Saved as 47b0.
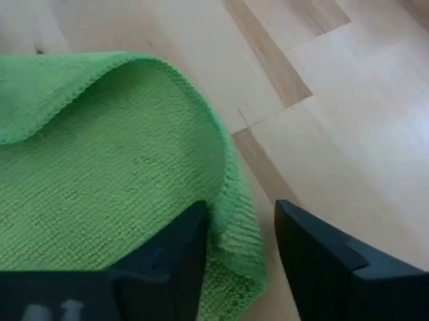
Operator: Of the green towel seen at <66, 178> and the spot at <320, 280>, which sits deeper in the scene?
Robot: The green towel seen at <66, 178>
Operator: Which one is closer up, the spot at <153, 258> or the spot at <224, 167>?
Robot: The spot at <153, 258>
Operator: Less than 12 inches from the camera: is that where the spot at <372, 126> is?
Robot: Yes
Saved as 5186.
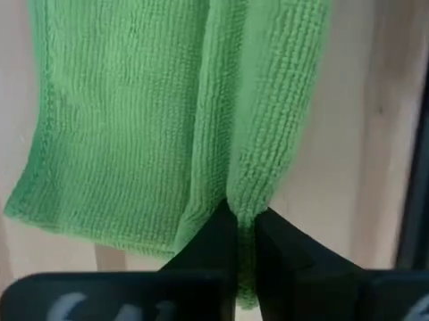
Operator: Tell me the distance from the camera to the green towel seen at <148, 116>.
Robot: 4 inches
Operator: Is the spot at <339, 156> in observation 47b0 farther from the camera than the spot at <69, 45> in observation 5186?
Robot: Yes
